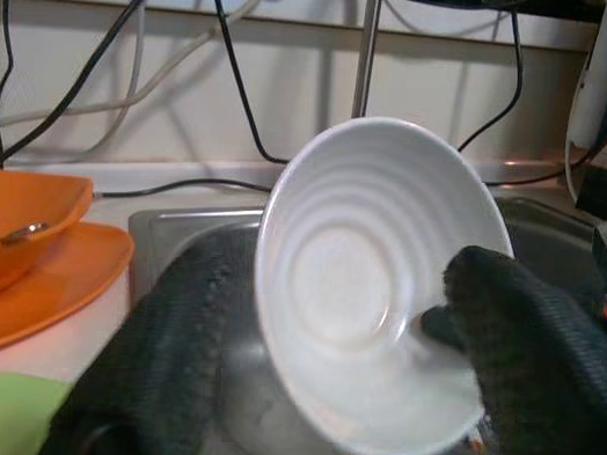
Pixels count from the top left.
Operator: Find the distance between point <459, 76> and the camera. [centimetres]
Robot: 64.7cm.
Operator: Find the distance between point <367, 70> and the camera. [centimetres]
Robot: 52.7cm.
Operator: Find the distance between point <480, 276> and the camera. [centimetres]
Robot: 9.0cm.
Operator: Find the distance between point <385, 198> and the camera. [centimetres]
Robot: 26.1cm.
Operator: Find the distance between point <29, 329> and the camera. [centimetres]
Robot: 28.4cm.
